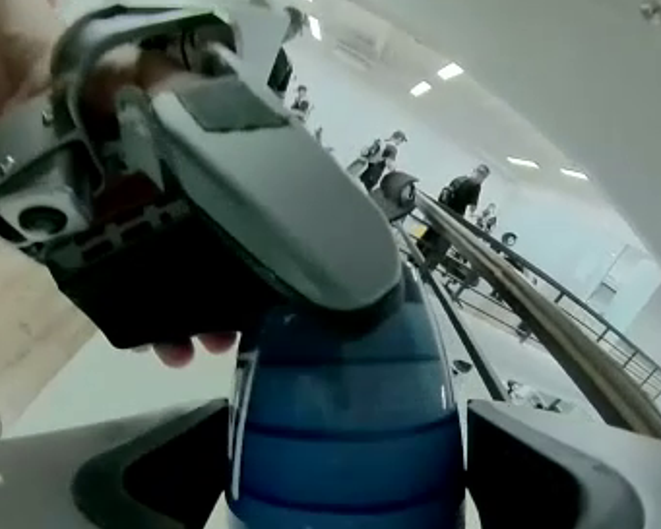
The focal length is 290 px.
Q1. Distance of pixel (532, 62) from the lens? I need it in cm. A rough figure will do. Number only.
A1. 183

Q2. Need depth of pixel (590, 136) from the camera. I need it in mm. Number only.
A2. 2062

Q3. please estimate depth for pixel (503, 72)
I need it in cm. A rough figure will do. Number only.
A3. 201

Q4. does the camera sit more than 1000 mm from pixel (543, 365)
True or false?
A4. true

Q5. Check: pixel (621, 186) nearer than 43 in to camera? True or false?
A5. false

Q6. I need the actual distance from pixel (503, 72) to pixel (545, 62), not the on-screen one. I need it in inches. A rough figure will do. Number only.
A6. 15

